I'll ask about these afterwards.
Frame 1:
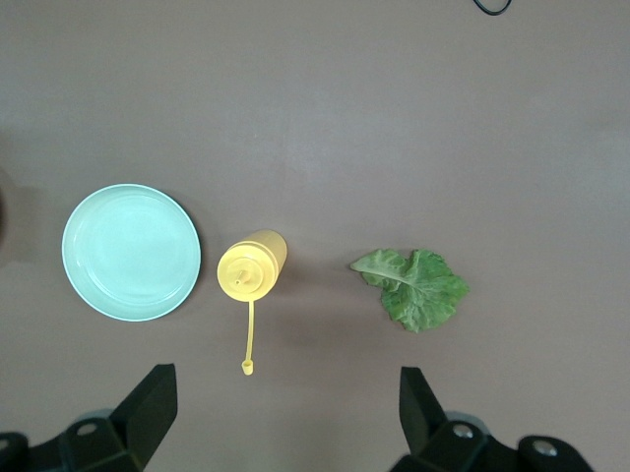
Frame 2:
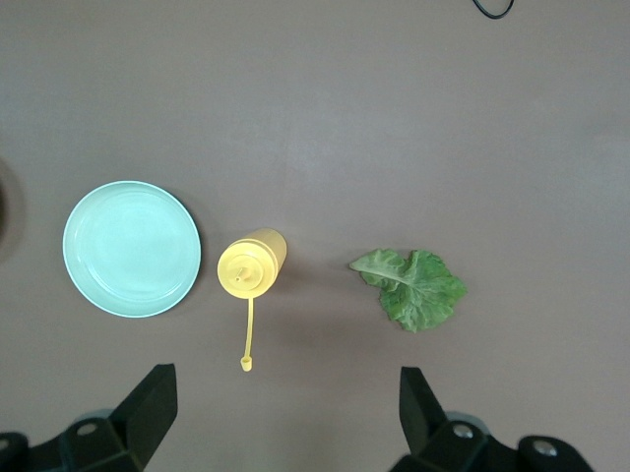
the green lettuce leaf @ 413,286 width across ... 11 cm.
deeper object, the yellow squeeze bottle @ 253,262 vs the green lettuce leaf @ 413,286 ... The green lettuce leaf.
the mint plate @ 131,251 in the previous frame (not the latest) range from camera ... 56 cm.
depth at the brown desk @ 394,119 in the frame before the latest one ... 54 cm.
